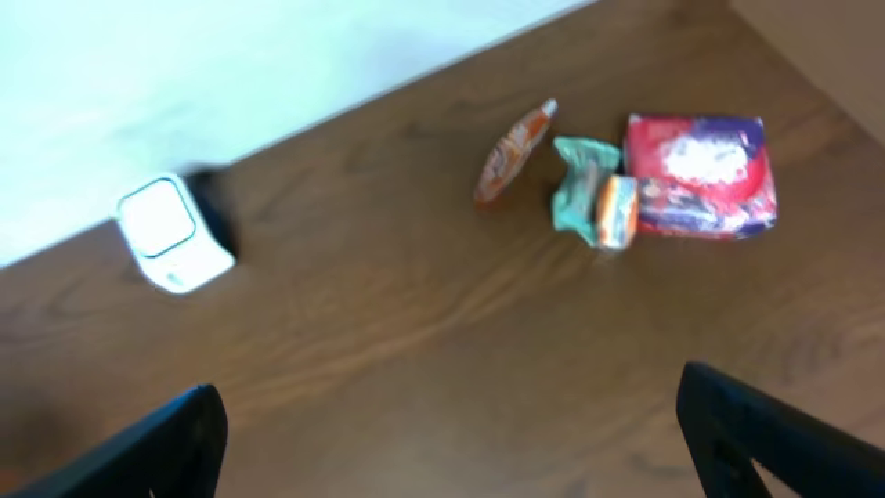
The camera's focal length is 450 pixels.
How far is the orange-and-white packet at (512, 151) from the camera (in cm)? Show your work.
Actual size ≈ 15.1 cm
Edge pixels: (477, 204), (545, 102)
Size in pixels = √((545 − 477)² + (204 − 102)²) = 123 px
Depth = focal length × actual size ÷ size in pixels = 450 × 15.1 ÷ 123 = 55.2 cm
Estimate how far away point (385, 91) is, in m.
0.638
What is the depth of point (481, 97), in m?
0.607
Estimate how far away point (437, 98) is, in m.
0.619
